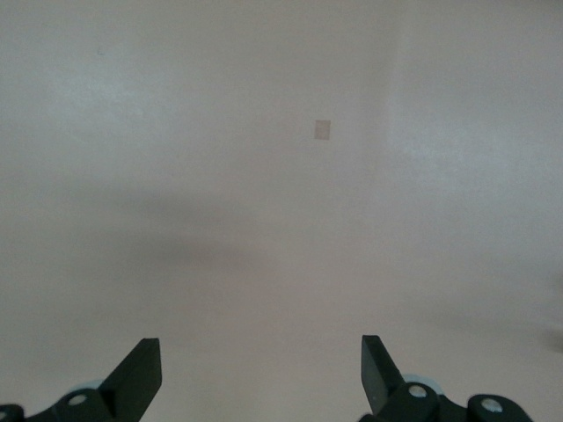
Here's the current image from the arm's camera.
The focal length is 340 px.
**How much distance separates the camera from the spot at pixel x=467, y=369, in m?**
I'd estimate 0.573 m.

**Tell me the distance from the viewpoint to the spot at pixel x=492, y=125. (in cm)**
Looks like 51.9 cm.

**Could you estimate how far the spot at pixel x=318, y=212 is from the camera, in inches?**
21.7 in from the camera.

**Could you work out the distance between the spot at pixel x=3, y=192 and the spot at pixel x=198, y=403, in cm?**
Estimated: 49.8 cm.

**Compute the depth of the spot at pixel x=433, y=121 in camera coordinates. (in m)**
Looks like 0.524 m.

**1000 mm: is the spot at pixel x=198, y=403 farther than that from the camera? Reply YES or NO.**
NO.

